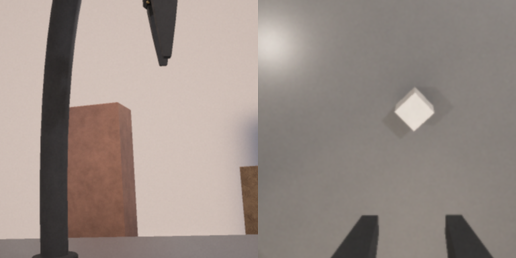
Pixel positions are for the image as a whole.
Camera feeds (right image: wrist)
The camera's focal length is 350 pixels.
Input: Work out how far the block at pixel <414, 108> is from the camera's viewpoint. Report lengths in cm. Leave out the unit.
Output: 41.7
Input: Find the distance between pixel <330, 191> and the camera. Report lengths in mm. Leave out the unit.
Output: 497
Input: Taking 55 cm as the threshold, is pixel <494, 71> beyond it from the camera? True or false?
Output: false
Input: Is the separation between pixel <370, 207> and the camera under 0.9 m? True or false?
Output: true
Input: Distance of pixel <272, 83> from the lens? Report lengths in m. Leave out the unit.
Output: 0.456
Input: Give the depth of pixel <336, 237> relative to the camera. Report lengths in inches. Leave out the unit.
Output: 20.5
